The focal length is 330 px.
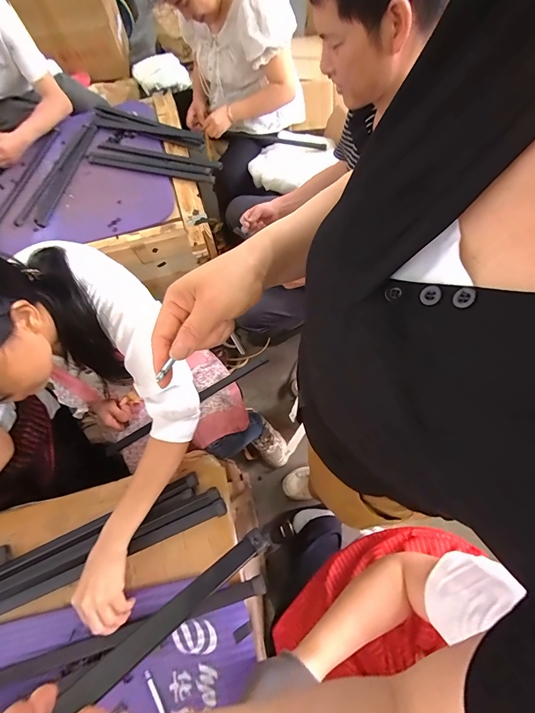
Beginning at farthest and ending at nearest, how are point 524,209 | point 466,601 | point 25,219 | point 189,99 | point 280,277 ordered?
1. point 189,99
2. point 25,219
3. point 466,601
4. point 280,277
5. point 524,209

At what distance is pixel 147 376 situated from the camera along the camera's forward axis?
53.6cm

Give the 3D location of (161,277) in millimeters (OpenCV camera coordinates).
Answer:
(-378, -282, 1139)

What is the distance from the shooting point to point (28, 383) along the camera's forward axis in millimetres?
436

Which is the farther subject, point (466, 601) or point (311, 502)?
point (311, 502)

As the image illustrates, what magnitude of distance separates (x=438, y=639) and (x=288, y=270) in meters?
0.617

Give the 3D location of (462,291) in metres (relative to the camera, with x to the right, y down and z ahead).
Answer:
(0.099, -0.034, 0.169)

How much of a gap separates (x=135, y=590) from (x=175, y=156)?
3.671 feet

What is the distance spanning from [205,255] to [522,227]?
864 millimetres

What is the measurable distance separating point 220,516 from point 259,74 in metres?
1.382

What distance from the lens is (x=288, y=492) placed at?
3.722 feet

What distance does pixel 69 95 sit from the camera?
1167mm

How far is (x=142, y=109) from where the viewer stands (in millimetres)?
1115

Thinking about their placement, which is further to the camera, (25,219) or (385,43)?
(25,219)

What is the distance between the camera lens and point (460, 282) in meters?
0.175

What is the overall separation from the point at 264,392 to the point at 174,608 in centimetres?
95.7

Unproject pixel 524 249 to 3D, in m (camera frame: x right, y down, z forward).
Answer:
(0.121, -0.051, 0.156)

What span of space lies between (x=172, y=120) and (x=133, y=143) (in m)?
0.164

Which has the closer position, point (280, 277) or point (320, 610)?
point (280, 277)

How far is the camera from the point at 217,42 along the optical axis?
3.476 ft

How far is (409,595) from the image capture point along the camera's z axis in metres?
0.514

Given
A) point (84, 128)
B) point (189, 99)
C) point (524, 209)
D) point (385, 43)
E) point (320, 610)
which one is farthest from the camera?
point (189, 99)

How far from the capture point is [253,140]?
1198mm
